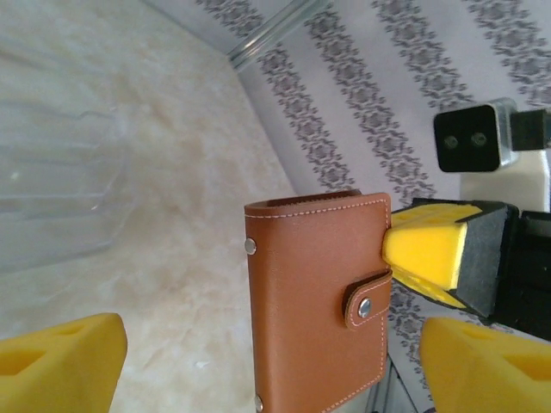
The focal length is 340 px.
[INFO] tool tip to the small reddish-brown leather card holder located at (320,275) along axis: 2 inches
